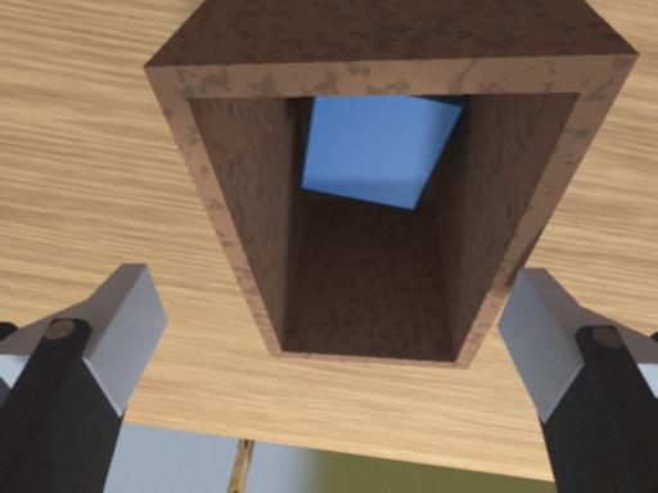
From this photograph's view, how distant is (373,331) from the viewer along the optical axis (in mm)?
142

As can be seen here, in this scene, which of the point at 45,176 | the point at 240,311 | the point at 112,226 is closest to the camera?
the point at 45,176

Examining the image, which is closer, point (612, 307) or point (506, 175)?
point (506, 175)

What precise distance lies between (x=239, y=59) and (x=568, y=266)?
22.9 cm

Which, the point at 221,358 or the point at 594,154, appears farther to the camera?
the point at 221,358

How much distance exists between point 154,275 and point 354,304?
184 millimetres

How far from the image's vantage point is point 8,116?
0.582 feet

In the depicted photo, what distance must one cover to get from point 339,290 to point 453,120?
0.261 feet

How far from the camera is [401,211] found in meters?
0.184

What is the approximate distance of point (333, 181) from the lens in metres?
0.130

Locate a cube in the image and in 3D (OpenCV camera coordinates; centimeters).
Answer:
(378,144), at (1.6, -3.2, 11.7)

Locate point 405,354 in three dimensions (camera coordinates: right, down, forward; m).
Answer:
(0.028, 0.040, 0.136)

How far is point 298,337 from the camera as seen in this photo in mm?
143

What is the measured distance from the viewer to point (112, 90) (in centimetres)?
16.2

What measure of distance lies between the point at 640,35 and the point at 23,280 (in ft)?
1.323

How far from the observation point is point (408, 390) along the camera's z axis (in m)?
0.400

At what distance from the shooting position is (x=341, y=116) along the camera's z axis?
11.1cm

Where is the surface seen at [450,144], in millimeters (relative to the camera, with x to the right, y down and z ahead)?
(50, -42, 152)

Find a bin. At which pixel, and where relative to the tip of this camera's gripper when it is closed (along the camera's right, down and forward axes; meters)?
[368,252], offset (0.017, -0.010, 0.077)
